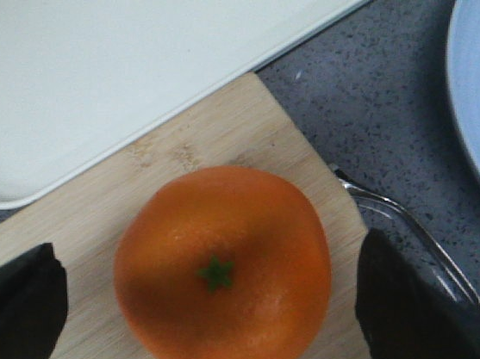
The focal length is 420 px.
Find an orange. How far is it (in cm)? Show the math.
Location: (222, 262)
Opposite edges: (124, 316), (324, 236)
Size in pixels = sqrt((324 - 124)^2 + (316 - 236)^2) = 215 px
Real size: about 7.0 cm
Distance = focal length * real size / size in pixels = 420 * 7.0 / 215 = 13.7 cm
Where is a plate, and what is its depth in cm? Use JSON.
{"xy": [471, 62], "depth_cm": 19.9}
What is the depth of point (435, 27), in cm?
21.9
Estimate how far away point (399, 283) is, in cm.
8.7
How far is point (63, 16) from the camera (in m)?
0.238
